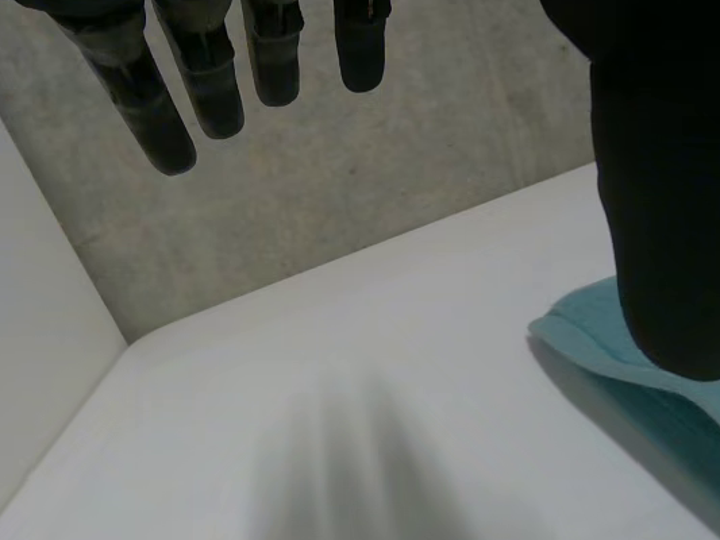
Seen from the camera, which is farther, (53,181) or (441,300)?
(53,181)

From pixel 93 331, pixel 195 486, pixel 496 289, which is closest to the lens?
pixel 195 486

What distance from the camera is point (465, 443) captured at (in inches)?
11.25

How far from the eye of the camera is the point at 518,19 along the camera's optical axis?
65.7cm

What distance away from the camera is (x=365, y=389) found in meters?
0.378

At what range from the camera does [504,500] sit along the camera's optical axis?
24.1cm

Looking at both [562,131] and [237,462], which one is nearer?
[237,462]

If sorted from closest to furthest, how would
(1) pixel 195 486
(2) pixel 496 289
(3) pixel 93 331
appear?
1. (1) pixel 195 486
2. (2) pixel 496 289
3. (3) pixel 93 331

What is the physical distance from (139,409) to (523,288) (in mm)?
358

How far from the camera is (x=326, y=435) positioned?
0.342 m

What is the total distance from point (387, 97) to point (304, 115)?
0.342 feet

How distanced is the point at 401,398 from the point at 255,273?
0.401 m

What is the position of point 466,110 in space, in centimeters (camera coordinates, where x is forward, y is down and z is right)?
(67.9, -20.4, 13.7)

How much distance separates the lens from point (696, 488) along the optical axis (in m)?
0.210

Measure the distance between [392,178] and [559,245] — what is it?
0.265 m

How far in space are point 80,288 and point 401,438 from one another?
0.495 meters

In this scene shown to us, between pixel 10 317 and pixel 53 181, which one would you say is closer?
pixel 10 317

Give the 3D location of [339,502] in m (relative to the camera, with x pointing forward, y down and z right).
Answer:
(0.278, 0.124, -0.011)

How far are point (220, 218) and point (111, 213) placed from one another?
0.132 meters

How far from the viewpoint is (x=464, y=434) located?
295mm

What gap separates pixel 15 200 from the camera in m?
0.586

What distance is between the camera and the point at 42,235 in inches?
23.95

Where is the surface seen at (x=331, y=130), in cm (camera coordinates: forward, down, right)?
(66.8, -17.4, -3.5)
